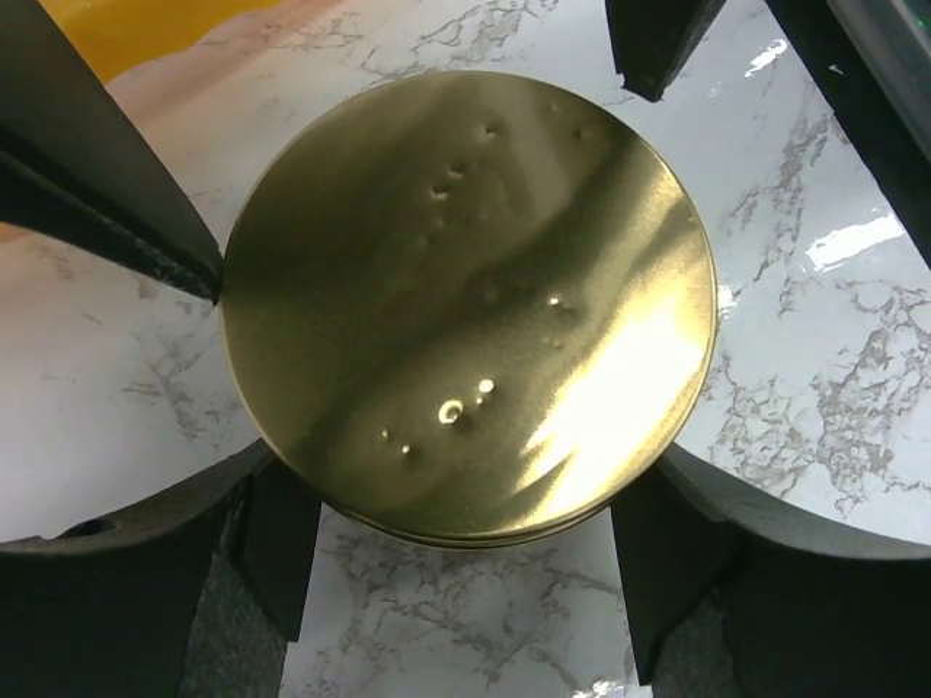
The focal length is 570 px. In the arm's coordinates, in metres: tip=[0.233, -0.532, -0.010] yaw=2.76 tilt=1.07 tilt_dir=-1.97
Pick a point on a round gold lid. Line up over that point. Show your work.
Round gold lid: pixel (470, 316)
Where the gripper would land: (467, 422)
Error right in the image ≈ 0.000 m
Error up in the image ≈ 0.013 m
Image right, in the arm's axes = (cos(yaw), sin(yaw)) = (cos(2.76), sin(2.76)) = (-0.928, 0.372)
Image up, in the arm's axes = (-sin(yaw), cos(yaw)) = (-0.372, -0.928)
Move = error right × image right + error up × image up = 0.000 × (-0.928, 0.372) + 0.013 × (-0.372, -0.928) = (-0.005, -0.012) m
Goal = tip + move = (0.233, -0.532) + (-0.005, -0.012) = (0.228, -0.544) m
Length of the move = √((-0.005)² + (-0.012)²) = 0.013 m
Already lined up (within 0.02 m)? 0.013 < 0.02, so yes
